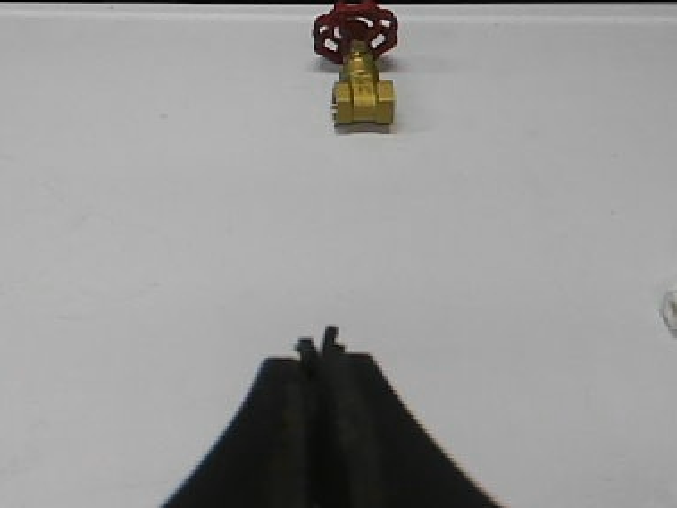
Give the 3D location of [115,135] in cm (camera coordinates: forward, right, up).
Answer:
(48.4, -12.5, 6.6)

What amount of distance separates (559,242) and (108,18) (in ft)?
1.042

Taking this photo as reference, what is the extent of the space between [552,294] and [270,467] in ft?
1.158

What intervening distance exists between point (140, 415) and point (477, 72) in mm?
300

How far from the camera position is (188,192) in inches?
18.02

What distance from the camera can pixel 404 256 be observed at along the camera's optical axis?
17.23 inches

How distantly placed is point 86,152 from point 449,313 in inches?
8.47

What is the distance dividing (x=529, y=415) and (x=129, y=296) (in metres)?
0.188

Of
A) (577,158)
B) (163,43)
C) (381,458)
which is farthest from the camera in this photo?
(163,43)

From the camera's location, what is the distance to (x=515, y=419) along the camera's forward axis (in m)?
0.380

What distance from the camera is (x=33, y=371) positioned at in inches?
14.97

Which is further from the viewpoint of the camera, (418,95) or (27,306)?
(418,95)

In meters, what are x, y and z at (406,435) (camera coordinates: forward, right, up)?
(0.098, 0.007, -0.020)

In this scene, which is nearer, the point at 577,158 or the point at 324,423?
the point at 324,423

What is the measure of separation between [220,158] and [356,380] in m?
0.375

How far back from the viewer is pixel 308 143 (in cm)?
48.8

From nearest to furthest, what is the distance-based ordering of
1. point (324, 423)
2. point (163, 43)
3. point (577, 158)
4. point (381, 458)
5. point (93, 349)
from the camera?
point (381, 458) → point (324, 423) → point (93, 349) → point (577, 158) → point (163, 43)

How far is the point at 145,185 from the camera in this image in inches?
18.10

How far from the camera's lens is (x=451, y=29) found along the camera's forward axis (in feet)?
1.872

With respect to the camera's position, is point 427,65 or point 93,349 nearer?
point 93,349

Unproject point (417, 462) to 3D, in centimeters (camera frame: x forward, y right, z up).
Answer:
(9.2, 0.8, -2.1)

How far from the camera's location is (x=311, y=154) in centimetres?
48.3

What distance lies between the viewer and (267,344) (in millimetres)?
398
